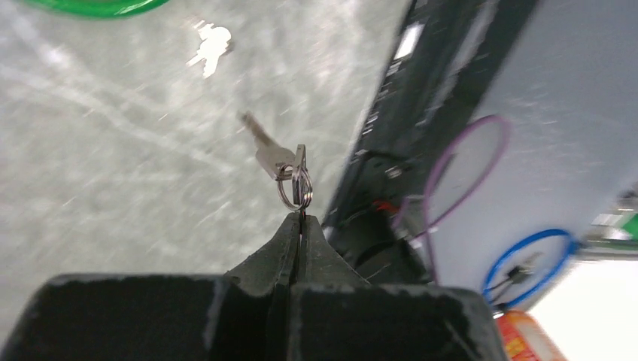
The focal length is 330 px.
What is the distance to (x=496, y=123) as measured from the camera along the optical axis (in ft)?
1.233

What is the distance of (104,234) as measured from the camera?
13.69 inches

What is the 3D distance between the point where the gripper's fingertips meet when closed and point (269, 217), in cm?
24.6

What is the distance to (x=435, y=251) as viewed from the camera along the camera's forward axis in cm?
50.3

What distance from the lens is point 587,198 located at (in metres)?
0.519

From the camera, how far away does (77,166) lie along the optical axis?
295mm

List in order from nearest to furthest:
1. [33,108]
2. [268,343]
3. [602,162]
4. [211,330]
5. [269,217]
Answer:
1. [211,330]
2. [268,343]
3. [33,108]
4. [269,217]
5. [602,162]

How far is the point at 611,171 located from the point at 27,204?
74.8 cm

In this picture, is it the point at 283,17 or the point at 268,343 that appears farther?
the point at 283,17

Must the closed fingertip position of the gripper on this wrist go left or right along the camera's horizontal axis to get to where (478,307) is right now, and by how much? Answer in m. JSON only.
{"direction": "right", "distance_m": 0.023}

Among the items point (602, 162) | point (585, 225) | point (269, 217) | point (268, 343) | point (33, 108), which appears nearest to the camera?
point (268, 343)

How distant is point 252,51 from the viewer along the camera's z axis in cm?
27.2

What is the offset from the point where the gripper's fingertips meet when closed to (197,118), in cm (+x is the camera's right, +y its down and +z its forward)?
(-10.4, -7.6, 14.6)

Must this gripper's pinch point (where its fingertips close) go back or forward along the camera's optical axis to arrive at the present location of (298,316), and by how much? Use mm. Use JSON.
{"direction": "back", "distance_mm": 116}

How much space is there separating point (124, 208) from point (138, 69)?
0.150 m

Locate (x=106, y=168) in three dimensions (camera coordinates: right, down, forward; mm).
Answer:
(-199, -13, 303)

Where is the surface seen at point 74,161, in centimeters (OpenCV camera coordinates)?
(-22.2, -1.9, 29.2)

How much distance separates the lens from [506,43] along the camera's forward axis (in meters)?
0.316

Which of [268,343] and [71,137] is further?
[71,137]

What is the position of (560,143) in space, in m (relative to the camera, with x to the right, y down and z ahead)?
(0.318, -0.052, 0.423)

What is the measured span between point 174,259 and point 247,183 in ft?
0.466

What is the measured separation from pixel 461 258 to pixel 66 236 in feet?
1.776

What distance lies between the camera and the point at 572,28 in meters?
0.323

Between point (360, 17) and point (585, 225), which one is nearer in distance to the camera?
point (360, 17)

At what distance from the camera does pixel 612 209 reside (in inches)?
22.03

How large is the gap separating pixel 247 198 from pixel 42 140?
0.188 metres

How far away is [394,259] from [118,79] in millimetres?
283
